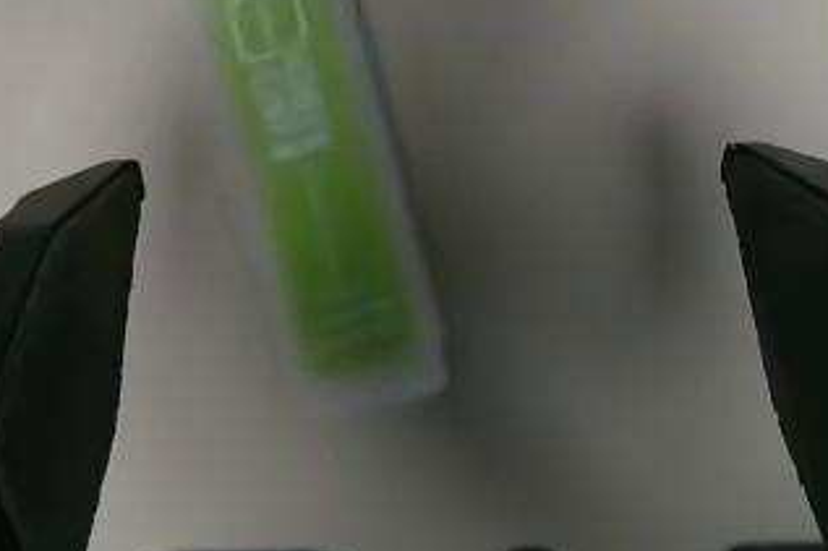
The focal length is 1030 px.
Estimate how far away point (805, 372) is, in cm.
10.1
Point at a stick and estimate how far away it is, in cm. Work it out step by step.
Position in the image: (283, 58)
Edge pixels: (226, 82), (370, 42)
Size in pixels = √((370 - 226)² + (82 - 42)²) = 149 px
Real size ≈ 2.3 cm
Distance = focal length · real size / size in pixels = 1030 · 2.3 / 149 = 15.9 cm
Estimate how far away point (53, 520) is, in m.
0.09
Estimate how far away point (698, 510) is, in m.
0.15
